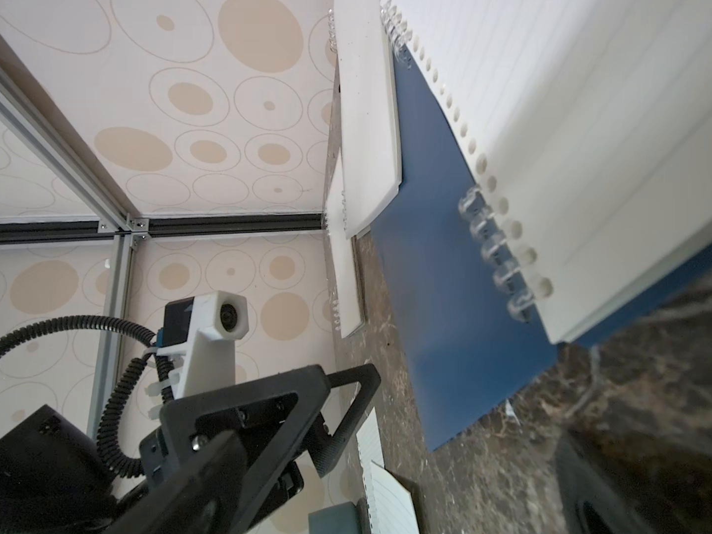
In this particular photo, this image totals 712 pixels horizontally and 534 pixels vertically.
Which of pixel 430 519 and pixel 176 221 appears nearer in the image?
pixel 430 519

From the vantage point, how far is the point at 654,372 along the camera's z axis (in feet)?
0.213

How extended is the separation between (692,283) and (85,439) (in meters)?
0.299

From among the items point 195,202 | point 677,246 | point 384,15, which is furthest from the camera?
point 195,202

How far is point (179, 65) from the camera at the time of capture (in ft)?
1.604

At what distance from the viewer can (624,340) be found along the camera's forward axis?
0.071 metres

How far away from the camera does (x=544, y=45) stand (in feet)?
0.272

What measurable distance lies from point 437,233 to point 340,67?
0.274 metres

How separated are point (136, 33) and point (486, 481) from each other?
574 millimetres

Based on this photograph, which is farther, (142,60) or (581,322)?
(142,60)

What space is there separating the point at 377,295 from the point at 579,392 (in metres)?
0.225

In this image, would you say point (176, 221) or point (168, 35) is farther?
point (176, 221)

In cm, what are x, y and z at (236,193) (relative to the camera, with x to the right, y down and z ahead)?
(-25.1, -14.9, 75.9)

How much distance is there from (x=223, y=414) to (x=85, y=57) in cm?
51.1

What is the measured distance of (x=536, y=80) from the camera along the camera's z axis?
0.087m

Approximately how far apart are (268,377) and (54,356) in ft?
2.438

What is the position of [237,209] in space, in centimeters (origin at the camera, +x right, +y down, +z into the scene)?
(-26.5, -12.6, 80.9)

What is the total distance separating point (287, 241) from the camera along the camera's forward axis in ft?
2.803

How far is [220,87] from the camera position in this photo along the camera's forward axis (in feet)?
1.722

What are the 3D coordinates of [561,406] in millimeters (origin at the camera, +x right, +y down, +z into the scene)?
(61, 38, 93)

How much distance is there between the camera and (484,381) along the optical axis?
13.2 cm

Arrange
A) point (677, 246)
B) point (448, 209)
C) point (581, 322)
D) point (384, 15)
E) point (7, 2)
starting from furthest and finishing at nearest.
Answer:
point (7, 2) > point (384, 15) > point (448, 209) > point (581, 322) > point (677, 246)

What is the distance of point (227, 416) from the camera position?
19.1 cm
